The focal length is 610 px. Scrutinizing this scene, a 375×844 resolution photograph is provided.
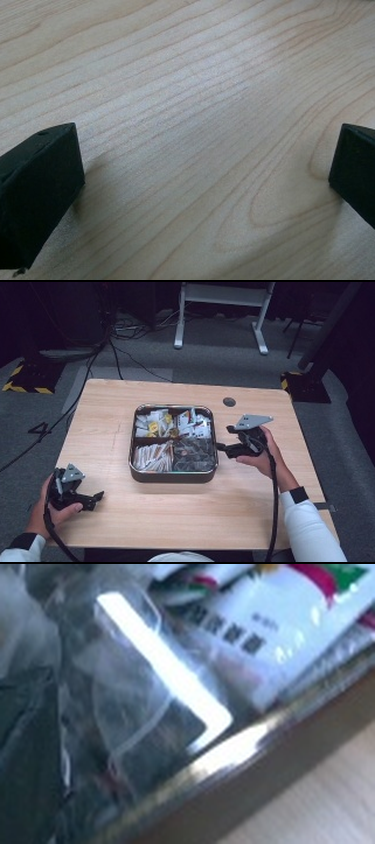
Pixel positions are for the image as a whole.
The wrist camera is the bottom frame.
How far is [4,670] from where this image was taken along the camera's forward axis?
161 mm

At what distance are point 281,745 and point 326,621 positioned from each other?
0.049 m

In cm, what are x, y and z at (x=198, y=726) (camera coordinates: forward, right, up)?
(15.9, 0.3, -0.6)

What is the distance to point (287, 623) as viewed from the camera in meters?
0.193

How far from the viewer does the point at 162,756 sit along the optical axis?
155mm

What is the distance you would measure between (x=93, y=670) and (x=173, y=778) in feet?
0.127

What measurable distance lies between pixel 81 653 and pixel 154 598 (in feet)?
0.102

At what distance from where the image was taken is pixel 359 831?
0.207 meters

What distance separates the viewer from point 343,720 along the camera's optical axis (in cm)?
19.3

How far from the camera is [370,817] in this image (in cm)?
21.0

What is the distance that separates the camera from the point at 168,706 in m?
0.162

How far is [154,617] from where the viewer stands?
17.8cm

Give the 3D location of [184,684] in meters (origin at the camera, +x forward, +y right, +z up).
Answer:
(0.166, -0.001, 0.006)

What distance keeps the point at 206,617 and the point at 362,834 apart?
9.0 cm

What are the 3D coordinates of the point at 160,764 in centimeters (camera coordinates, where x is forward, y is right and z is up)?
(15.4, -0.7, -1.5)

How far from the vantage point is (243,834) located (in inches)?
7.99
